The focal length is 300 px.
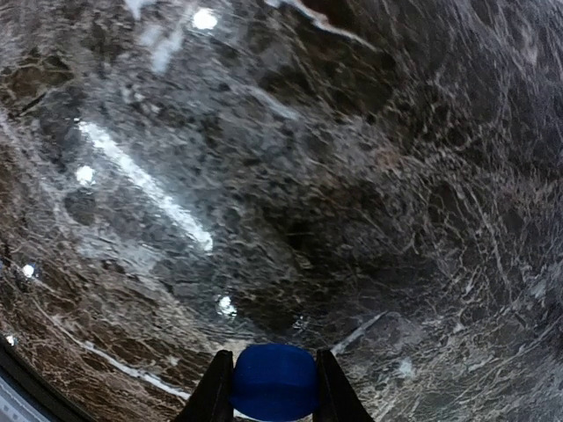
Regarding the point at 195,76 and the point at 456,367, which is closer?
the point at 195,76

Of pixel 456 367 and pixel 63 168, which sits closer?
pixel 63 168

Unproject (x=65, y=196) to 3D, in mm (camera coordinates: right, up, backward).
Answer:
(-82, 6, -100)

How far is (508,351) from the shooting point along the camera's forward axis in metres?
0.118

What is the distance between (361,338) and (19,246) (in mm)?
160

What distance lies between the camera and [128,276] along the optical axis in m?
0.108

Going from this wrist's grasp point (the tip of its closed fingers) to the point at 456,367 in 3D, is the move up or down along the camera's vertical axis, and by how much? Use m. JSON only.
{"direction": "down", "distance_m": 0.027}

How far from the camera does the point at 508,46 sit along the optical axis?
0.081m

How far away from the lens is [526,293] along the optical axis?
108 millimetres

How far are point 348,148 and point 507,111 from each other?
0.226 ft

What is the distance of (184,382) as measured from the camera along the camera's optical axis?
0.122m

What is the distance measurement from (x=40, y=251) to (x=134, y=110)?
0.079m

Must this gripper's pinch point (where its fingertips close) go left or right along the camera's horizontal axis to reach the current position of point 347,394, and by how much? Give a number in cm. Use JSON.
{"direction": "right", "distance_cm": 1.9}

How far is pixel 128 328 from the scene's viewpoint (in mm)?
115

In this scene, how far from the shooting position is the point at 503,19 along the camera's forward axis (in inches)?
3.06

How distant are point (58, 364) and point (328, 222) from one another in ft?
0.542

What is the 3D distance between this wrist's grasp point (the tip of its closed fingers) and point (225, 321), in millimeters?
28

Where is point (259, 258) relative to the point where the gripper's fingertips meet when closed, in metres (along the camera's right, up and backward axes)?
(-0.005, 0.036, -0.011)

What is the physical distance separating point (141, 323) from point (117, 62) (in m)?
0.103

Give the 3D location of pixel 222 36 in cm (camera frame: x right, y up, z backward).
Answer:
(-1.6, 5.6, -8.5)

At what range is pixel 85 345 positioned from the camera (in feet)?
0.392

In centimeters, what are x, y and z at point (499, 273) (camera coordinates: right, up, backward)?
(10.0, -2.7, -10.5)

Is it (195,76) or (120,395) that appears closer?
(195,76)

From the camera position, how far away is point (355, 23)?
3.26 inches

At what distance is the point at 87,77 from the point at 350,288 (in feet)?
0.410
